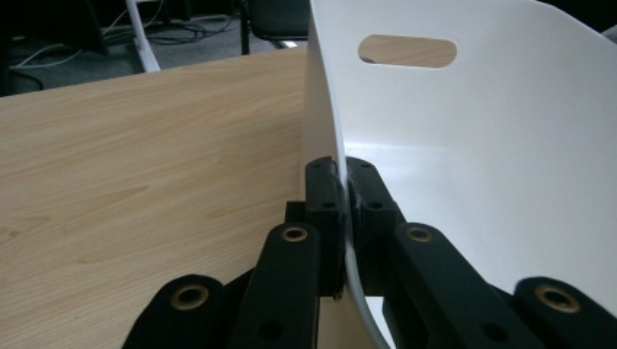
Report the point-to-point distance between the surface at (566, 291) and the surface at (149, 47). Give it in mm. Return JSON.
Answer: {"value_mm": 1916}
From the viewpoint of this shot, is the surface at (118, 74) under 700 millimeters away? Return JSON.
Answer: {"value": false}
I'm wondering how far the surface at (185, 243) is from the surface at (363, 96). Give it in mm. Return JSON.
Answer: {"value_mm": 194}
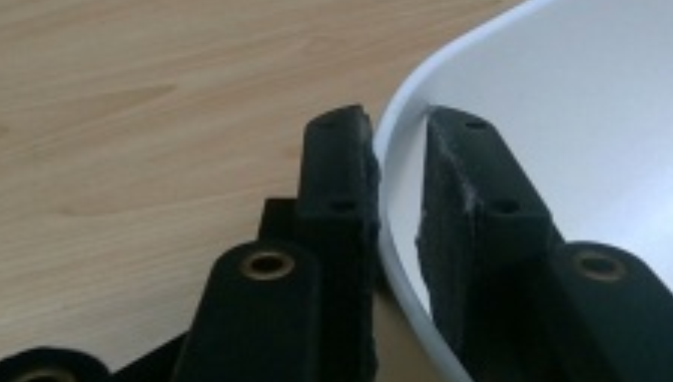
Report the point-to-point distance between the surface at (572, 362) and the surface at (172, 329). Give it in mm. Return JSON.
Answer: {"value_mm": 184}
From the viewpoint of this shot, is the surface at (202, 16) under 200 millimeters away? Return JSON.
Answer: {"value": false}
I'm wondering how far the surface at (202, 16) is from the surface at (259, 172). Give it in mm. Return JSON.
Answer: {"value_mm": 102}
